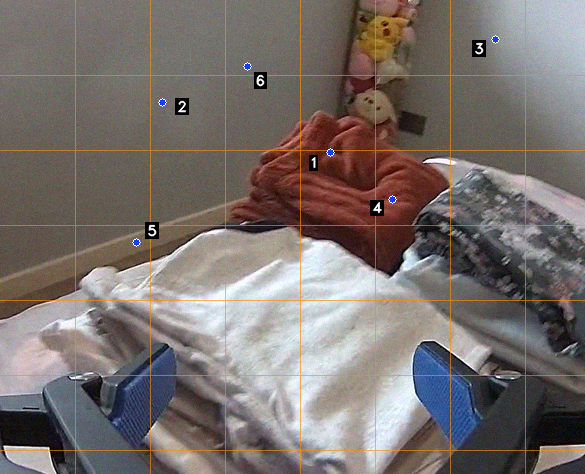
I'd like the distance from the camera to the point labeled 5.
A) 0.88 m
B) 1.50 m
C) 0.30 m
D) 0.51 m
B)
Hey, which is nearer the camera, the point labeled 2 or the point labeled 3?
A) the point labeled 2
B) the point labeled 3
A)
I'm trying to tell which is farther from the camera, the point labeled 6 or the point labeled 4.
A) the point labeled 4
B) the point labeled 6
B)
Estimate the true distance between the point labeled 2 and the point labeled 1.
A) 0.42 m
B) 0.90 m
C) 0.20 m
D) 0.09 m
B)
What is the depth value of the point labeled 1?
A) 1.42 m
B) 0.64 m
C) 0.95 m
B)
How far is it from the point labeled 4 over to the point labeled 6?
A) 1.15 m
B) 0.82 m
A)
